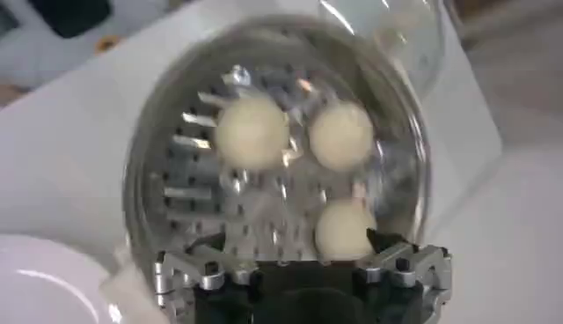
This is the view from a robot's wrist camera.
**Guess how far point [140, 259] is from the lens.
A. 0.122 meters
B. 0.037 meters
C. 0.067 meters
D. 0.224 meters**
D.

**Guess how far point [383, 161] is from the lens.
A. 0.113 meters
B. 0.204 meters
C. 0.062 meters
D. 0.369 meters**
D.

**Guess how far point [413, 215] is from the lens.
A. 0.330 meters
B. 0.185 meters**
A.

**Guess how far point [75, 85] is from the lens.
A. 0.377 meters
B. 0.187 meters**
A.

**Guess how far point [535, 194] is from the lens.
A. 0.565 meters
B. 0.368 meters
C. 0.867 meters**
A.

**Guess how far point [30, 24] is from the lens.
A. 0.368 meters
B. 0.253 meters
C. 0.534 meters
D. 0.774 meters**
D.

